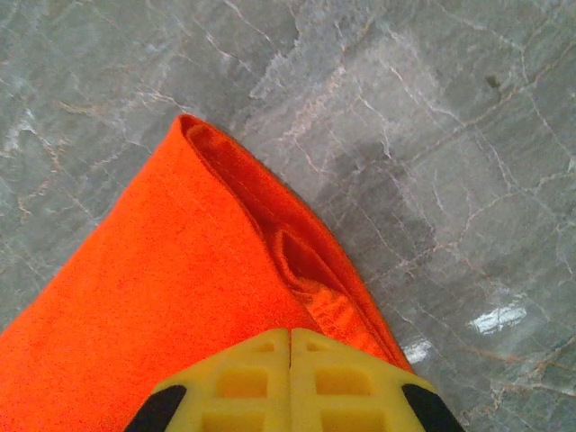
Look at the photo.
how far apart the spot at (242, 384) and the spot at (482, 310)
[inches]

Around 4.0 inches

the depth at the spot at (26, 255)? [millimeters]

Around 174 millimeters

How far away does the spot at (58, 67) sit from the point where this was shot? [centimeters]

Around 15.7 centimeters

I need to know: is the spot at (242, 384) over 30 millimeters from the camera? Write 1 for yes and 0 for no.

1

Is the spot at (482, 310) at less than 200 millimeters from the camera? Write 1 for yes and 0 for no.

1

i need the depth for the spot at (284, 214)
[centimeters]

Around 13.9 centimeters

